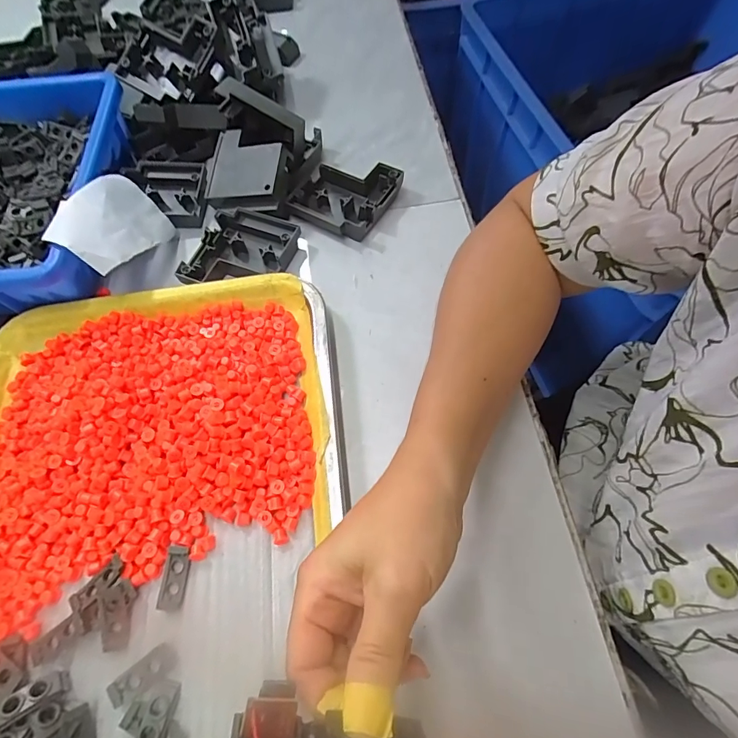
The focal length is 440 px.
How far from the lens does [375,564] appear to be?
0.587ft

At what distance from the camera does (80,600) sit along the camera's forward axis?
258mm

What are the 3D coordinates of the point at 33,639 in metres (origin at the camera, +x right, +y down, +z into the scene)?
(-0.194, 0.157, 0.251)

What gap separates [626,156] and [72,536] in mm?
386

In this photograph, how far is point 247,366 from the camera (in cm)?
32.2

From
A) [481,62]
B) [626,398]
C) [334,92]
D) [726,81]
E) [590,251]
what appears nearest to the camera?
[726,81]

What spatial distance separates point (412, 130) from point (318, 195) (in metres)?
0.139

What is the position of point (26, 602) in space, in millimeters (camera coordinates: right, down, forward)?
(-204, 139, 258)

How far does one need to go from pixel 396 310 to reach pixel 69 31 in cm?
52.2

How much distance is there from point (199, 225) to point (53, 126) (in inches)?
7.71

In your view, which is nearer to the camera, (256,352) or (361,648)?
(361,648)

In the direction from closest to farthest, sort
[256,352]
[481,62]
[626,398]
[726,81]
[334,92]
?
[726,81]
[256,352]
[626,398]
[334,92]
[481,62]

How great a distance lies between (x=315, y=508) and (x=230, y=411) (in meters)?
0.086

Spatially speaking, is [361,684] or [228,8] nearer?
[361,684]

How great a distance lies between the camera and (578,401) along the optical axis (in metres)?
0.414

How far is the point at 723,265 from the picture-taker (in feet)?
0.671

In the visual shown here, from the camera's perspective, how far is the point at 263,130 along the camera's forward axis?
0.381 m

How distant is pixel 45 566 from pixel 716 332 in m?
0.403

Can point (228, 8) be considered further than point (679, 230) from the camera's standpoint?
Yes

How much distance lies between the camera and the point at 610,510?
273mm

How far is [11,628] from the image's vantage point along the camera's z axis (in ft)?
0.831

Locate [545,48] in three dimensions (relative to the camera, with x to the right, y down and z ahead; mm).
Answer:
(276, -501, 689)

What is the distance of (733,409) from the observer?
20.2cm
